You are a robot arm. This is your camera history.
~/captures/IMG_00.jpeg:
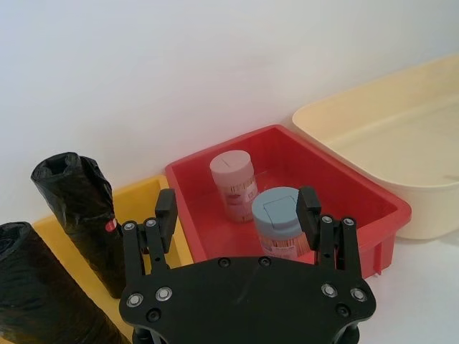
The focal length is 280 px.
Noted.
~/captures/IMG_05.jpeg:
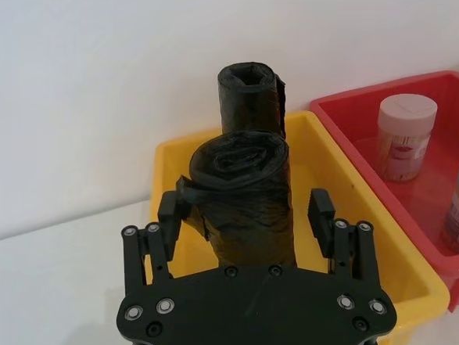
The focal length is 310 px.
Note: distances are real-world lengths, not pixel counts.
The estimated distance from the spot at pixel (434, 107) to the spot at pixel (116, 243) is 350 millimetres.
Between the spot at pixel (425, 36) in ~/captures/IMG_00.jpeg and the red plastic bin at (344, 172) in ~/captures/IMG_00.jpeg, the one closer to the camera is the red plastic bin at (344, 172) in ~/captures/IMG_00.jpeg.
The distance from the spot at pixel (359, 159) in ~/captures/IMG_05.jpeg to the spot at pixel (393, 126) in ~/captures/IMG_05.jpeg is 59 millimetres.
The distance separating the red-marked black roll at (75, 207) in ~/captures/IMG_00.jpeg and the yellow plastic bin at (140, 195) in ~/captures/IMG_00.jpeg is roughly 133 millimetres.
